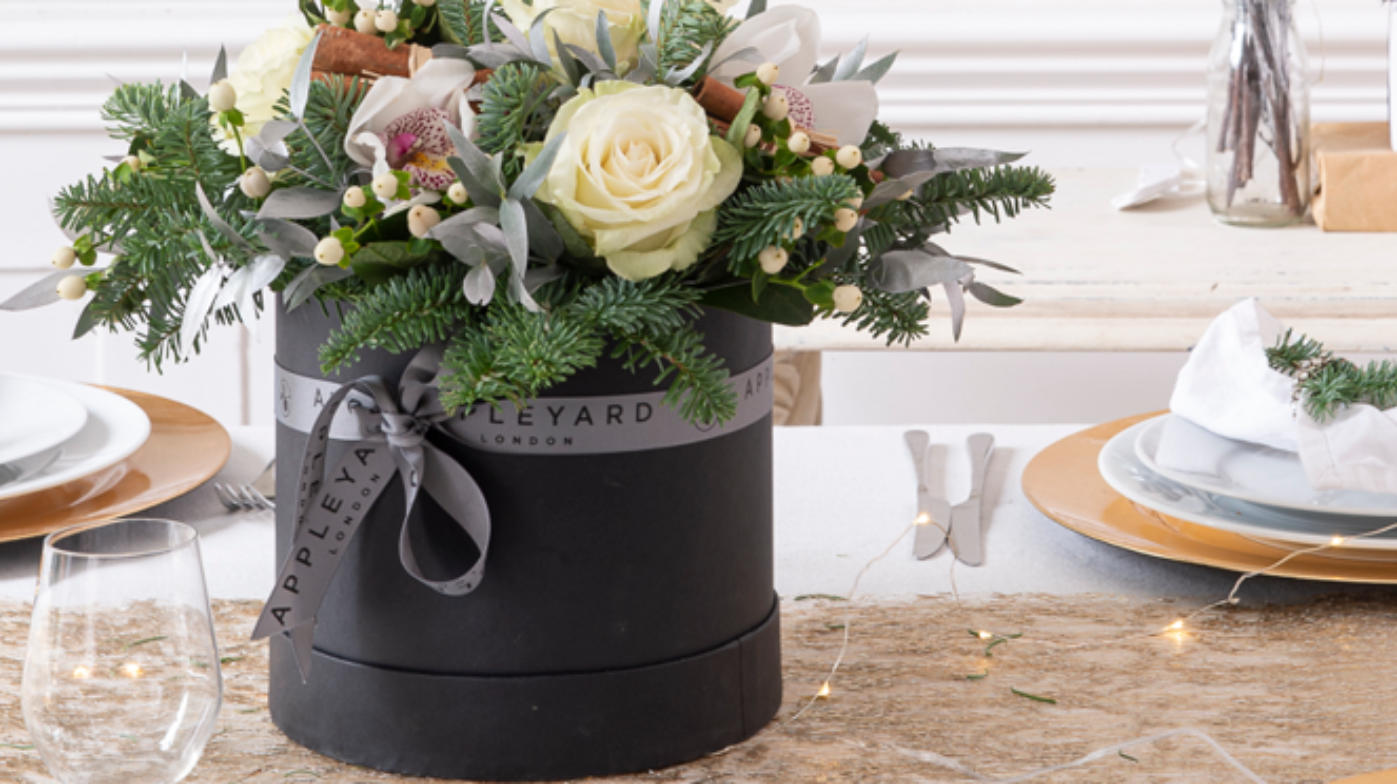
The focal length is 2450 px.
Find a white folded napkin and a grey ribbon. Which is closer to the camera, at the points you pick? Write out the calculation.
White folded napkin: at (1362, 435), depth ≈ 121.7 cm
Grey ribbon: at (365, 487), depth ≈ 101.3 cm
Compare the depths: 101.3 < 121.7
Closer: grey ribbon
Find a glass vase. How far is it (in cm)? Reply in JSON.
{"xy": [1256, 108], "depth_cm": 208.7}
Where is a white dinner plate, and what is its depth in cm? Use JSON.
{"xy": [1296, 487], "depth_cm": 126.2}
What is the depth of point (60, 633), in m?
0.964
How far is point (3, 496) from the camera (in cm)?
125.0
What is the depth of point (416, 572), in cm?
100.7
